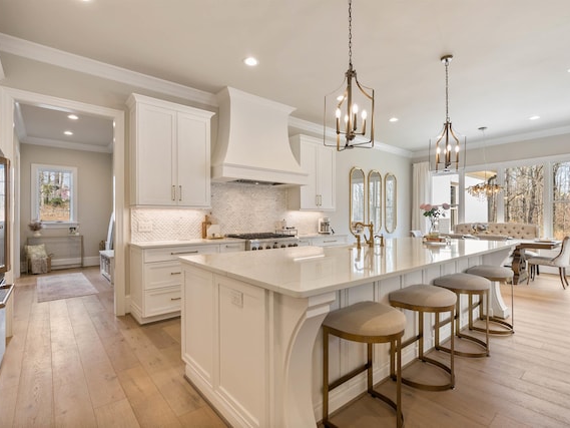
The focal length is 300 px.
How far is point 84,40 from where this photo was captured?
2.97m

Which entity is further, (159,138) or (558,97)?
(558,97)

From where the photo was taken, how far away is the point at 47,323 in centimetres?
337

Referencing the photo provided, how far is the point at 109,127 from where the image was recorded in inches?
229

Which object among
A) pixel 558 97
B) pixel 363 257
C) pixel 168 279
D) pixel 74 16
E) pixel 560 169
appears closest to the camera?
pixel 363 257

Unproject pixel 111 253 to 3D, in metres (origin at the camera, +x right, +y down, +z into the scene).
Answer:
(-3.06, 0.69, 5.44)

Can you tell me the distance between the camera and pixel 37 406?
192cm

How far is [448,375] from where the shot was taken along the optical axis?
7.28ft

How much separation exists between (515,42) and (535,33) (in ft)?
0.54

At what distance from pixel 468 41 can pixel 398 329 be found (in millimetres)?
2898

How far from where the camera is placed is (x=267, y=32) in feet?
9.26

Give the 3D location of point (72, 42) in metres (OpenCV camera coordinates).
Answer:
(-2.07, -1.67, 3.01)

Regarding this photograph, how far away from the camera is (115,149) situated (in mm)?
3612

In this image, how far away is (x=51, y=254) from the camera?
6.68 metres

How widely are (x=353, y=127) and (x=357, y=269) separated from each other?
3.51 ft

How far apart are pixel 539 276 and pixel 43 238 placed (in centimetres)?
1015

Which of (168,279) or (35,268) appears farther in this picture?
(35,268)

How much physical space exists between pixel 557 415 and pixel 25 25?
16.2ft

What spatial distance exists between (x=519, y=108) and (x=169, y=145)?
17.3 feet

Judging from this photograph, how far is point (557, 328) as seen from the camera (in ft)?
10.2

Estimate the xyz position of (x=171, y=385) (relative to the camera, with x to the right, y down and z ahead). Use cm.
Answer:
(-79, 120, 214)

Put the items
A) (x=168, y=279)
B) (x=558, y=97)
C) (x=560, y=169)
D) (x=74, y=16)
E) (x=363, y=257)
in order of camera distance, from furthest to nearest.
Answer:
(x=560, y=169), (x=558, y=97), (x=168, y=279), (x=74, y=16), (x=363, y=257)

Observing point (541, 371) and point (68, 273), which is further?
point (68, 273)
